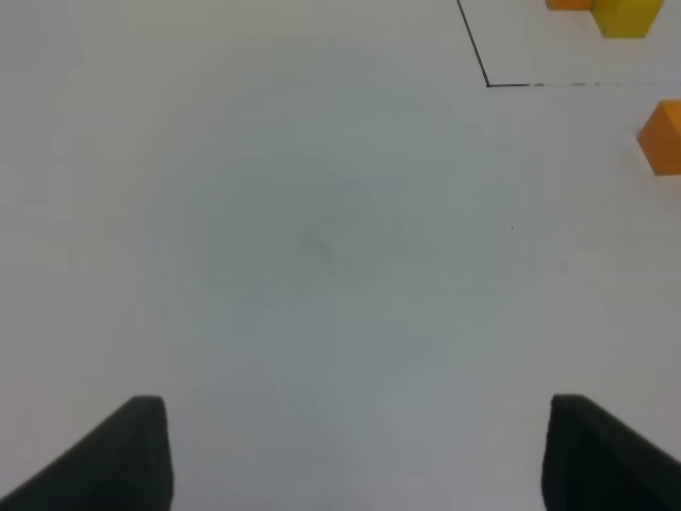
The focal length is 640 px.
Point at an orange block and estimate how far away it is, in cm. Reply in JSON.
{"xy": [661, 135], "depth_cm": 46.8}
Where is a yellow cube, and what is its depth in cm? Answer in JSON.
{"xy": [620, 18], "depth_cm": 54.6}
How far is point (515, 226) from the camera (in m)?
0.43
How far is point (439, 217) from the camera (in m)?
0.43
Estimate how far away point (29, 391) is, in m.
0.34
